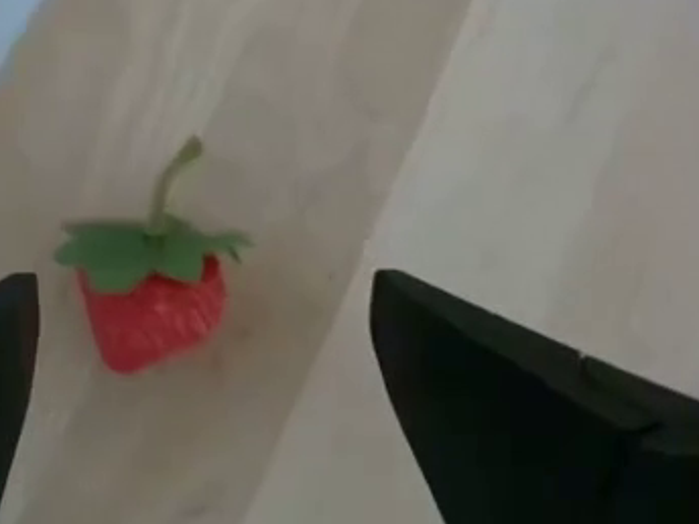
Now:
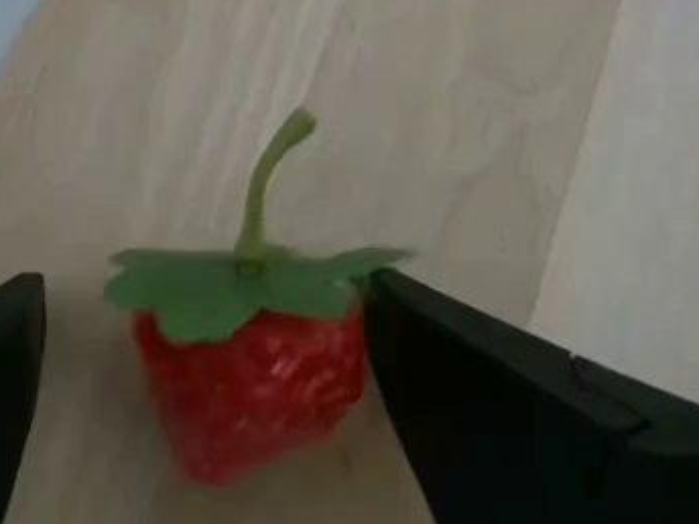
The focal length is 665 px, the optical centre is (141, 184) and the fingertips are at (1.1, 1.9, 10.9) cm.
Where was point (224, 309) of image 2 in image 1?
[131, 270]
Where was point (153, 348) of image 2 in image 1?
[86, 292]
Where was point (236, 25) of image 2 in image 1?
[168, 50]
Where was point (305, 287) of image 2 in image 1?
[186, 258]
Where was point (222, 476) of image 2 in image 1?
[129, 369]
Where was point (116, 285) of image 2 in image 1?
[63, 251]
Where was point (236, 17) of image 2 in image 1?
[169, 45]
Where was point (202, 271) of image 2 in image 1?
[122, 240]
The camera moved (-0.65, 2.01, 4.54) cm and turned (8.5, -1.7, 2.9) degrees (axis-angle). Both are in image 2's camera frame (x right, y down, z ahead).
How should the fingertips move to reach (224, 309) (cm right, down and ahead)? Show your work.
In image 1: (131, 270)
Lens distortion: small
With the camera's turn undone = (131, 270) rotated by (-8.5, 1.7, -2.9) degrees = (158, 373)
Disparity in x = 158 - 224 = -66 px
Pixels from centre = 158 - 141 = 17 px
Depth = (focal length * move right - pixels from centre * move ahead) / disparity = (665 * (-0.65) - 17 * 4.54) / (-66) = (-432.25 - 77.18) / (-66) = -509.43 / (-66) = 7.7 cm
Right of the camera = (x - centre x) * depth / focal length = (224 - 141) * 7.7 / 665 = 1.0 cm
Down from the camera = (y - centre y) * depth / focal length = (309 - 184) * 7.7 / 665 = 1.4 cm
Offset = (right, down, depth) - fingertips = (1.0, 1.4, 7.7) - (1.1, 1.9, 10.9) = (-0.1, -0.5, -3.2) cm
If I closed now, would that point be between the fingertips? maybe
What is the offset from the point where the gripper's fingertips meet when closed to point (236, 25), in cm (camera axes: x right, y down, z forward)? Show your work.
In image 1: (168, 50)
Lens distortion: small
With the camera's turn undone = (168, 50) rotated by (-8.5, 1.7, -2.9) degrees = (183, 149)
Disparity in y = 149 - 25 = 124 px
Pixels from centre = 149 - 184 = -35 px
Depth = (focal length * move down - pixels from centre * move ahead) / disparity = (665 * 2.01 - (-35) * 4.54) / 124 = (1336.65 - (-158.9)) / 124 = 1495.55 / 124 = 12.1 cm
Right of the camera = (x - centre x) * depth / focal length = (236 - 141) * 12.1 / 665 = 1.7 cm
Down from the camera = (y - centre y) * depth / focal length = (25 - 184) * 12.1 / 665 = -2.9 cm
Offset = (right, down, depth) - fingertips = (1.7, -2.9, 12.1) - (1.1, 1.9, 10.9) = (0.6, -4.8, 1.2) cm
If I closed now, would that point be between the fingertips? no
